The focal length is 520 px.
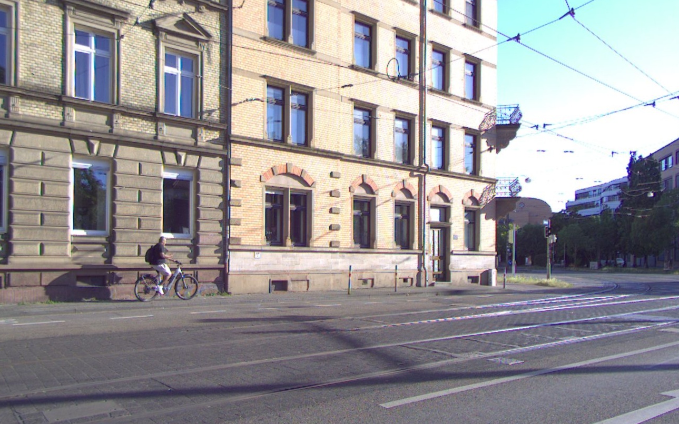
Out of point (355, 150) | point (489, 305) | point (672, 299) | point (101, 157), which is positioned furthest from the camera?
point (355, 150)

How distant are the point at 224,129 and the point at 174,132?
1.76 m

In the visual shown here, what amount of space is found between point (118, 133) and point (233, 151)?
375 cm

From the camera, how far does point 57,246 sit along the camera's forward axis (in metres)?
13.4

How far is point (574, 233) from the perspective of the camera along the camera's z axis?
73769mm

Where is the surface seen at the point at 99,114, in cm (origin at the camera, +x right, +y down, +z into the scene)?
(-682, -268, 1442)

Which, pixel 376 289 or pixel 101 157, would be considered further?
pixel 376 289

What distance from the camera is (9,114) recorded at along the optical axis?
12.8 meters

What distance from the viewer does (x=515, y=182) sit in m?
26.9

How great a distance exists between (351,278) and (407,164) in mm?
5688

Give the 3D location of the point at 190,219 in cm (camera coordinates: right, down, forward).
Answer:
(-473, 22, 1619)

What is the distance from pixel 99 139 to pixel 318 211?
26.4 ft

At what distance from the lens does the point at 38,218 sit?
13110 mm

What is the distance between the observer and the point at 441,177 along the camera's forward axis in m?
24.3

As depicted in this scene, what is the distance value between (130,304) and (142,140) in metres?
5.43

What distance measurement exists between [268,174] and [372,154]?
201 inches

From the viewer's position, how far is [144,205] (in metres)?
15.0

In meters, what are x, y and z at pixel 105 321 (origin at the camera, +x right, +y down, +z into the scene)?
(-4.27, 1.90, 9.02)

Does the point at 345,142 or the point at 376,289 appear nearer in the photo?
the point at 376,289

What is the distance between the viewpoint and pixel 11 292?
12490 millimetres

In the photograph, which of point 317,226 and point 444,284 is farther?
point 444,284

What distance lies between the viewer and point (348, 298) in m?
14.8

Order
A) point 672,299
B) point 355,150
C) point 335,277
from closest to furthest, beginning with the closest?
1. point 672,299
2. point 335,277
3. point 355,150
